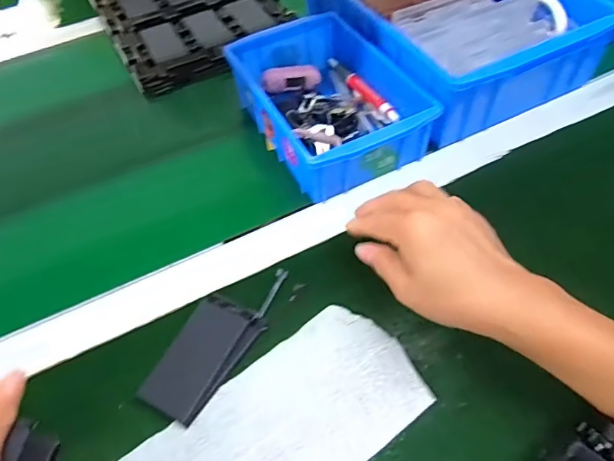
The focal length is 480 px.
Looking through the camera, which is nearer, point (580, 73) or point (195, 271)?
point (195, 271)

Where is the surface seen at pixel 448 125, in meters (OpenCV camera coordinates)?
(0.130, -0.097, 0.448)

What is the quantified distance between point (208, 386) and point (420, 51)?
13.00 inches

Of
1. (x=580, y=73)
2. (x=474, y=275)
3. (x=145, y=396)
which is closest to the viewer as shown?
(x=474, y=275)

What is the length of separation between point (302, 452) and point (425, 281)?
0.448ft

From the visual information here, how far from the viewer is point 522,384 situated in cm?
32.5

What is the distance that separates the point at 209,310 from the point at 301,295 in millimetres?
72

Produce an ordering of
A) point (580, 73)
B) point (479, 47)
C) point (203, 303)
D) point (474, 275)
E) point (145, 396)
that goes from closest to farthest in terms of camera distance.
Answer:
point (474, 275) < point (145, 396) < point (203, 303) < point (479, 47) < point (580, 73)

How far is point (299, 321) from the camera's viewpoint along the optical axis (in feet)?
1.21

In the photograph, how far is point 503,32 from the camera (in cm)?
46.1

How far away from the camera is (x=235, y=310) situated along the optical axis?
369 mm

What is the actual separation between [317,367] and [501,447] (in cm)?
12.6

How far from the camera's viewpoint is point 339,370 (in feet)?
1.13

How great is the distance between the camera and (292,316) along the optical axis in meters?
0.37

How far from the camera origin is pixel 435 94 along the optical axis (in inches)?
16.91

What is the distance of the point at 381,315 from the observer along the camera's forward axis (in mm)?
368

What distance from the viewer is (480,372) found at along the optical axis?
0.34 metres

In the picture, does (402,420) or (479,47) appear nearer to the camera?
(402,420)

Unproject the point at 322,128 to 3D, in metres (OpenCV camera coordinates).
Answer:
(0.015, -0.096, 0.458)

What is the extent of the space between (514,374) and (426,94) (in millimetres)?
248

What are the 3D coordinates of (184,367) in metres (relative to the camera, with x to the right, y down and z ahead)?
(-0.088, 0.098, 0.346)

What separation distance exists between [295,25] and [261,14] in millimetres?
133
